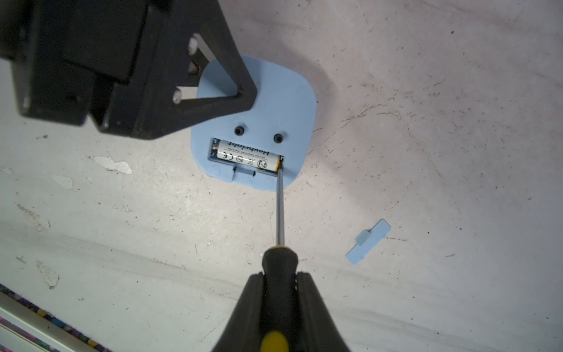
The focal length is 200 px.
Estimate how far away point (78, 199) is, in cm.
18.7
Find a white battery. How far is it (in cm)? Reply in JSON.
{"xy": [247, 155], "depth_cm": 15.4}
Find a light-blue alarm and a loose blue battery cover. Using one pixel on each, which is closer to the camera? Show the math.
Light-blue alarm: at (274, 91), depth ≈ 14.4 cm
Loose blue battery cover: at (369, 242), depth ≈ 22.2 cm
Comparison: 14.4 < 22.2
Closer: light-blue alarm
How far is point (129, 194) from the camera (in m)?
0.190
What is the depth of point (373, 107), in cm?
19.1
